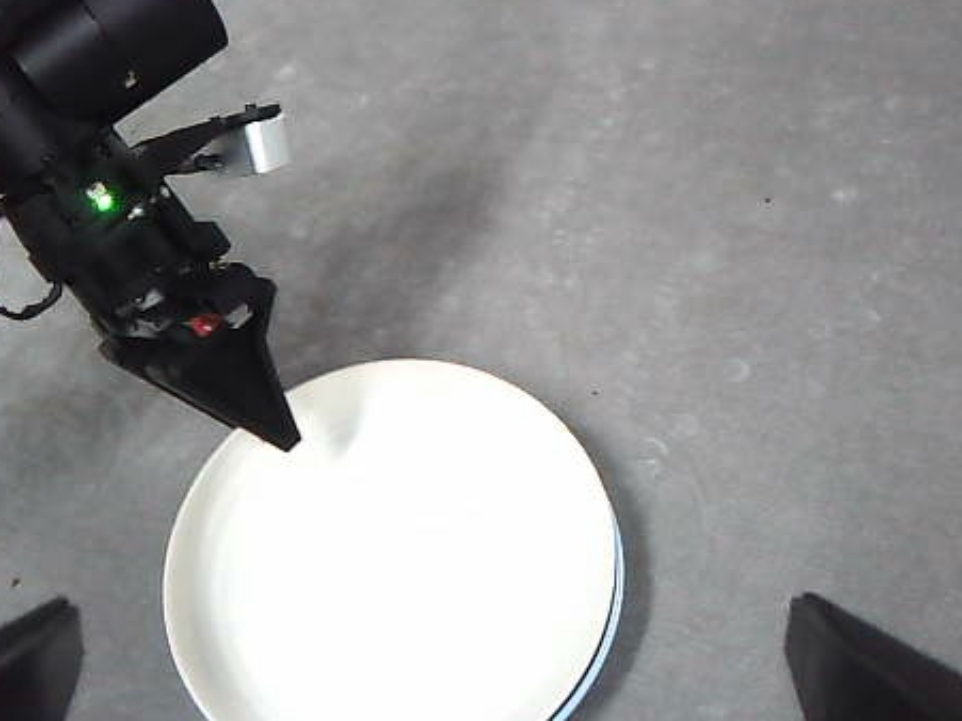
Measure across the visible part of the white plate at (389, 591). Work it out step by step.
Real span: about 20.3 cm
Edge pixels: (192, 695), (590, 463)
Span in pixels = sqrt((590 - 192)^2 + (695 - 463)^2) = 461 px
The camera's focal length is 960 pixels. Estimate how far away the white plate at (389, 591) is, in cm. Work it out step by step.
Distance from the camera = focal length * real span / span in pixels = 960 * 20.3 / 461 = 42.3 cm
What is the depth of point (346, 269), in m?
0.582
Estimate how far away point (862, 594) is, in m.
0.409
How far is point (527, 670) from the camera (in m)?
0.412
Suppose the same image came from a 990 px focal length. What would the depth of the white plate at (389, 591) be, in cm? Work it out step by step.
Distance from the camera = focal length * real span / span in pixels = 990 * 20.3 / 461 = 43.6 cm
